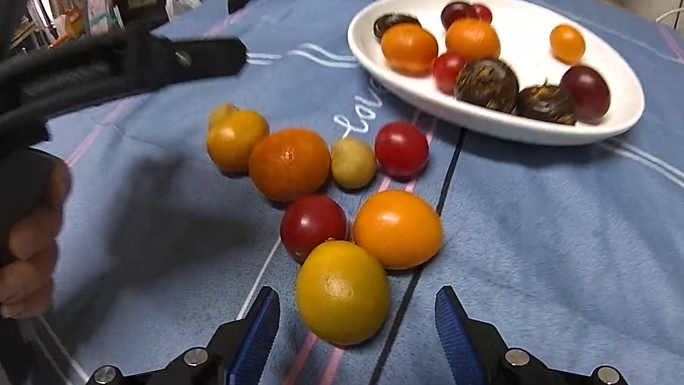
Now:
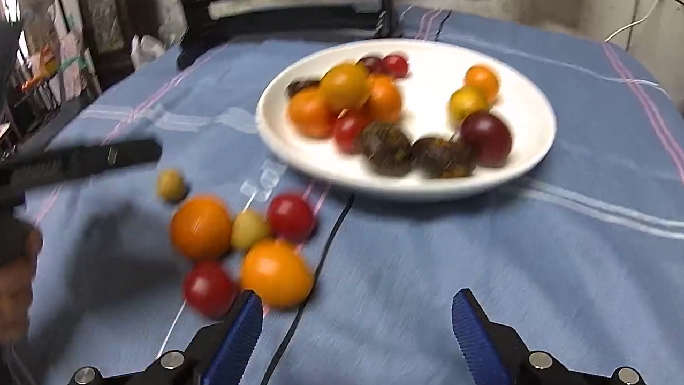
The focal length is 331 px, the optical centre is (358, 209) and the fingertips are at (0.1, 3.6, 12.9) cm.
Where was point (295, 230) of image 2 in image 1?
[410, 160]
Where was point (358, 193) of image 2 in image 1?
[472, 129]
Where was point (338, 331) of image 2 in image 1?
[471, 275]
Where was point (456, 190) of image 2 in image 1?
[570, 135]
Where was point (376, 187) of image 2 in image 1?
[493, 121]
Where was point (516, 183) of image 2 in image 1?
[612, 141]
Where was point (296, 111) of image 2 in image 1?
[394, 43]
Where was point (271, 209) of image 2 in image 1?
[379, 137]
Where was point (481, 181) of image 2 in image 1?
[589, 132]
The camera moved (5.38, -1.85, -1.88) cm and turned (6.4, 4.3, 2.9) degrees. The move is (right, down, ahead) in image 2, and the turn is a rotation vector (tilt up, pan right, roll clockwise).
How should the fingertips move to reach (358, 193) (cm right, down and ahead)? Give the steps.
Same point in image 1: (472, 129)
Lens distortion: small
Corrected for the turn = (472, 129) rotated by (-6.4, -4.3, -2.9) degrees = (440, 164)
Disparity in x = 440 − 358 = 82 px
Pixels from centre = 440 − 358 = 82 px
Depth = (focal length × move right − pixels from centre × move ahead) ÷ disparity = (331 × 5.38 − 82 × (-1.88)) ÷ 82 = (1780.78 − (-154.16)) ÷ 82 = 1934.94 ÷ 82 = 23.6 cm
Right of the camera = (x − centre x) × depth ÷ focal length = (358 − 358) × 23.6 ÷ 331 = 0.0 cm
Down from the camera = (y − centre y) × depth ÷ focal length = (193 − 209) × 23.6 ÷ 331 = -1.1 cm
Offset = (right, down, depth) − fingertips = (0.0, -1.1, 23.6) − (0.1, 3.6, 12.9) = (-0.1, -4.7, 10.7) cm
Is that point where the fingertips would close? no
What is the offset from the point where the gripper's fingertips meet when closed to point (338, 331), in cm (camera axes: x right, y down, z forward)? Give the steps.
Same point in image 1: (471, 275)
Lens distortion: small
Corrected for the turn = (471, 275) rotated by (-6.4, -4.3, -2.9) degrees = (451, 307)
Disparity in x = 451 − 338 = 113 px
Pixels from centre = 451 − 358 = 93 px
Depth = (focal length × move right − pixels from centre × move ahead) ÷ disparity = (331 × 5.38 − 93 × (-1.88)) ÷ 113 = (1780.78 − (-174.84)) ÷ 113 = 1955.62 ÷ 113 = 17.3 cm
Right of the camera ≈ -1.1 cm
Down from the camera ≈ 6.7 cm
Offset = (right, down, depth) − fingertips = (-1.1, 6.7, 17.3) − (0.1, 3.6, 12.9) = (-1.2, 3.1, 4.4) cm
Is that point where the fingertips would close? no
